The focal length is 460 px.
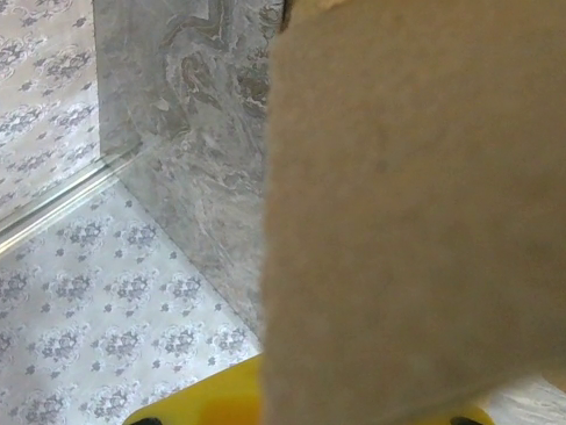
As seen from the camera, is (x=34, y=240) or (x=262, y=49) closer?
(x=262, y=49)

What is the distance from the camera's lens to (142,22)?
0.373 m

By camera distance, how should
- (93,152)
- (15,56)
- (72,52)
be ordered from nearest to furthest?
(15,56) < (72,52) < (93,152)

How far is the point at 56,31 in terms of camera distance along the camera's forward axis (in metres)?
0.418

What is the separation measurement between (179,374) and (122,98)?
446mm

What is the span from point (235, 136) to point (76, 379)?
1.667ft

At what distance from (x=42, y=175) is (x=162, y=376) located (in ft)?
1.159

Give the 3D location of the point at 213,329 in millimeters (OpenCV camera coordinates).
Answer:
(-116, 195, 773)

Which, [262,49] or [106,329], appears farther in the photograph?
[106,329]

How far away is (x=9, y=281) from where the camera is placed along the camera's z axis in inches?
27.26

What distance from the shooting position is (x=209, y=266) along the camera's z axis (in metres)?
0.698

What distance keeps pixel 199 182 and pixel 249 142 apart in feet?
0.503

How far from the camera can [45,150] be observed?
0.597 m

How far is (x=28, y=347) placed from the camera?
677 millimetres

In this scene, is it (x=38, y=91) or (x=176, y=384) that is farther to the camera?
(x=176, y=384)

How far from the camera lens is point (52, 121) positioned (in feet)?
1.792

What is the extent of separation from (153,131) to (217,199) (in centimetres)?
10.5

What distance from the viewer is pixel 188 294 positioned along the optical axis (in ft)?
2.544

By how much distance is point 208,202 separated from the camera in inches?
20.75

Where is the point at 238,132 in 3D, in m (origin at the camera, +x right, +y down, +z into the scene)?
(-0.036, -0.066, 0.375)

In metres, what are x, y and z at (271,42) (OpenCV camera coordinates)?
(-0.007, -0.104, 0.274)

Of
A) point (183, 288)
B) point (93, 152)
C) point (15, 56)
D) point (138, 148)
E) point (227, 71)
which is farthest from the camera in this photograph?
point (183, 288)

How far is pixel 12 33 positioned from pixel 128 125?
0.192 meters
